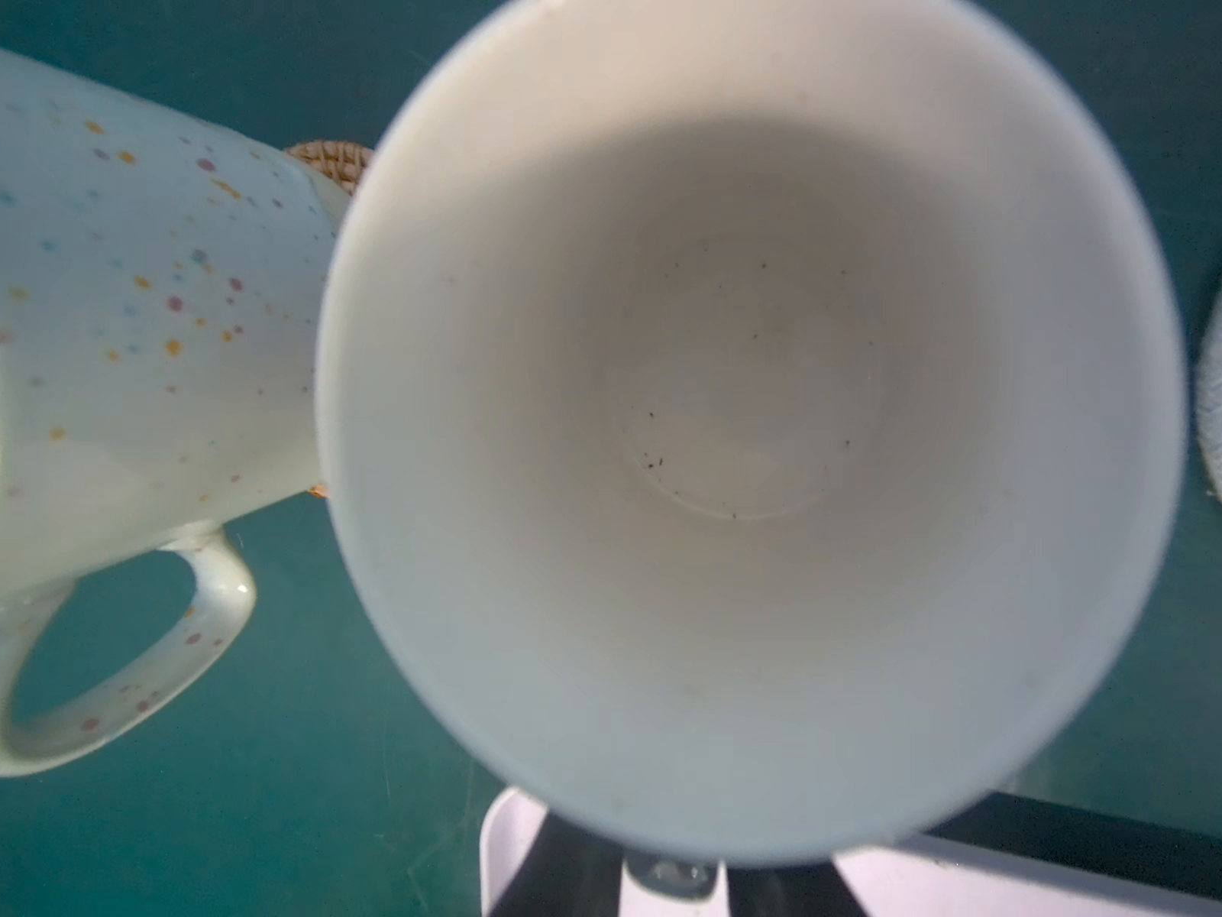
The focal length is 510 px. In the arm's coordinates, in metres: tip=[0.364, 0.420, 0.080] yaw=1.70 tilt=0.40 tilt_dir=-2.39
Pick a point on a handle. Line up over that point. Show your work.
Handle: at (72, 733)
Where the gripper would land: (707, 572)
Error right in the picture ≈ -0.115 m
Error up in the picture ≈ -0.008 m
Picture right, in the arm's axes = (cos(yaw), sin(yaw)) = (cos(1.70), sin(1.70)) = (-0.129, 0.992)
Picture up, in the arm's axes = (-sin(yaw), cos(yaw)) = (-0.992, -0.129)
Move = error right * picture right + error up * picture up = -0.115 * (-0.129, 0.992) + (-0.008) * (-0.992, -0.129) = (0.023, -0.113) m
Target = tip + move = (0.364, 0.420) + (0.023, -0.113) = (0.387, 0.307) m
Distance to move = sqrt(0.023^2 + (-0.113)^2) = 0.115 m
Already lined up (within 0.02 m)? 0.115 >= 0.02, so no
